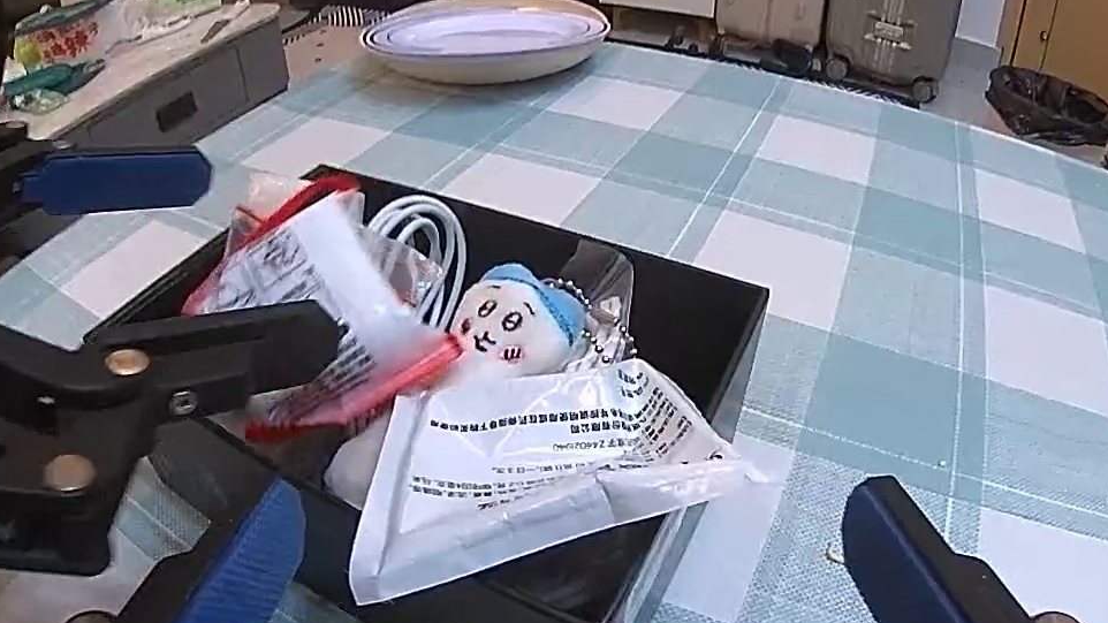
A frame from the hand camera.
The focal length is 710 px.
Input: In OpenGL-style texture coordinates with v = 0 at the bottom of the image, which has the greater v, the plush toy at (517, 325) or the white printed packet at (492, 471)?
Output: the plush toy
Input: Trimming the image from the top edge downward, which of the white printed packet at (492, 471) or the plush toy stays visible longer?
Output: the white printed packet
